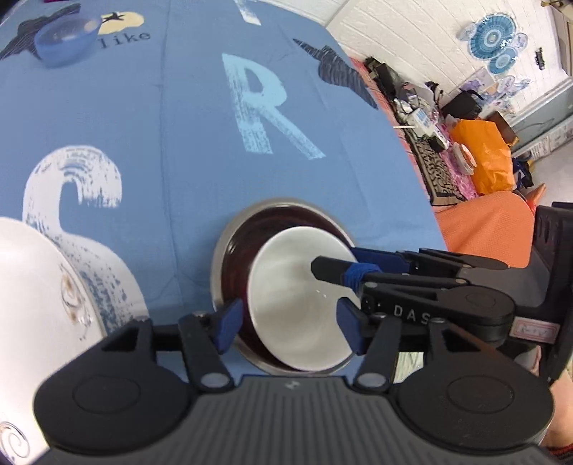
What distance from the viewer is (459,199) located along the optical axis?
31.90 inches

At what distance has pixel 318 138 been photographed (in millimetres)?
356

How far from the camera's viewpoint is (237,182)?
0.26 metres

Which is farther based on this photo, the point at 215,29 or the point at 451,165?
the point at 451,165

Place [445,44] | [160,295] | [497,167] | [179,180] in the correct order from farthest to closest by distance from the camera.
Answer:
[497,167], [445,44], [179,180], [160,295]

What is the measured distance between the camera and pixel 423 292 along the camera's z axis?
0.13m

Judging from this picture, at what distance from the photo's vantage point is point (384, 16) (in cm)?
63.1

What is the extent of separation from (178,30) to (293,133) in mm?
276

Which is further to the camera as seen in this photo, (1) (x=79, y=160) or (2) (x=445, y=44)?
(2) (x=445, y=44)

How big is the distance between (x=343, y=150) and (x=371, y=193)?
7.7 centimetres

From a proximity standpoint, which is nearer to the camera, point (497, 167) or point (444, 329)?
point (444, 329)

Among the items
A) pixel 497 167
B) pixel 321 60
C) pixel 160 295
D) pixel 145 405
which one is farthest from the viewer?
pixel 497 167

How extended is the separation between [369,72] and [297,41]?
0.47 m

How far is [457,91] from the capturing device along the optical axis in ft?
3.56

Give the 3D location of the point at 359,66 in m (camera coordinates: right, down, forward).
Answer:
(0.227, -0.611, 0.796)

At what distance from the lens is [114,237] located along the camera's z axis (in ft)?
0.59

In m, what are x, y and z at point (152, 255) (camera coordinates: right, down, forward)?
(-0.115, 0.014, 0.193)

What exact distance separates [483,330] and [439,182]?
778 millimetres

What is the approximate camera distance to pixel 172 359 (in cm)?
16.5

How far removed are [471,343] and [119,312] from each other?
8.40 inches

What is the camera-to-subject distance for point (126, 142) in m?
0.21

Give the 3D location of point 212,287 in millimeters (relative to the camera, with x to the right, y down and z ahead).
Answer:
(-53, 32, 164)

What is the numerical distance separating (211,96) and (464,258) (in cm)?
32.7
